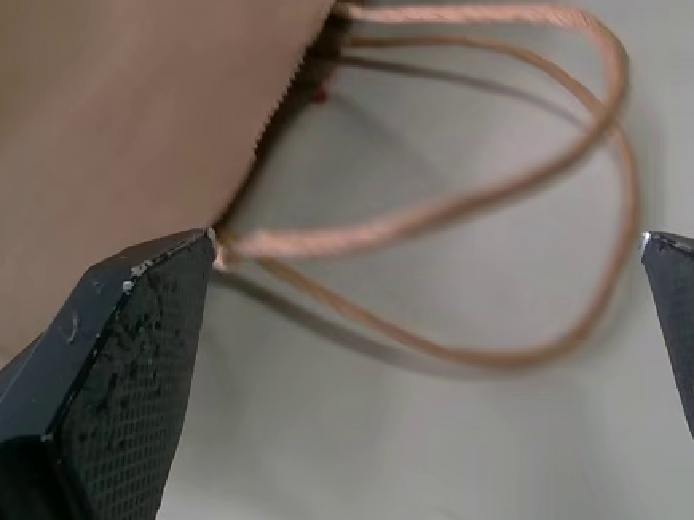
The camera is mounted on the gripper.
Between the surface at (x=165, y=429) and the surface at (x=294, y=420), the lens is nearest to the surface at (x=165, y=429).
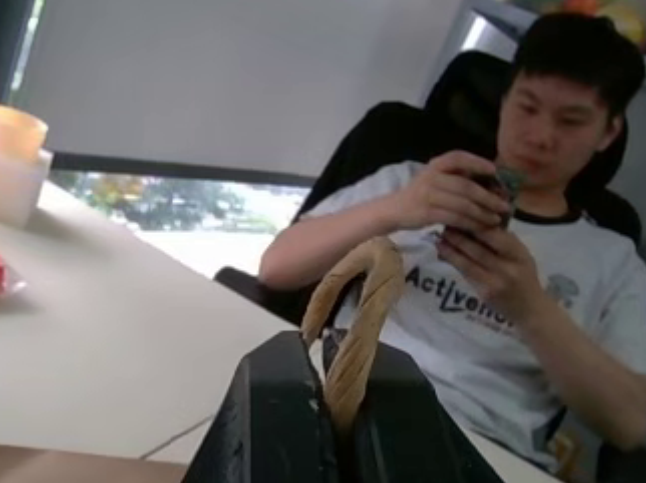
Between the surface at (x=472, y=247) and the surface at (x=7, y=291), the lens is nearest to the surface at (x=7, y=291).
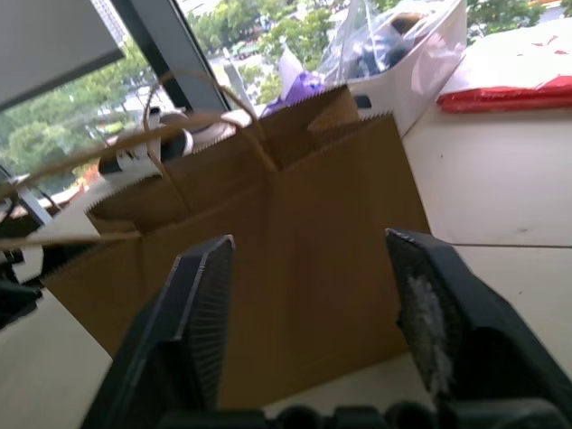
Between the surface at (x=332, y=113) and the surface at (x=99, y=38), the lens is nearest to the surface at (x=332, y=113).
